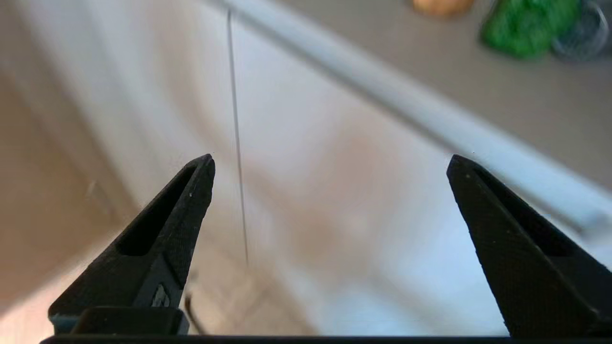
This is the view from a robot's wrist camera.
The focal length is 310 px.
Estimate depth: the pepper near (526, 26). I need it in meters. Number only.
0.290
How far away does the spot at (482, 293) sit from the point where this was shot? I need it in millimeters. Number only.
419
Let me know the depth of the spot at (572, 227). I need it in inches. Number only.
10.7
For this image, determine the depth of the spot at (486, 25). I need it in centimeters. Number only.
30.5
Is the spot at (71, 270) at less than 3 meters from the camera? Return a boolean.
True
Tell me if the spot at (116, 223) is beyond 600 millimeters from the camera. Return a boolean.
True
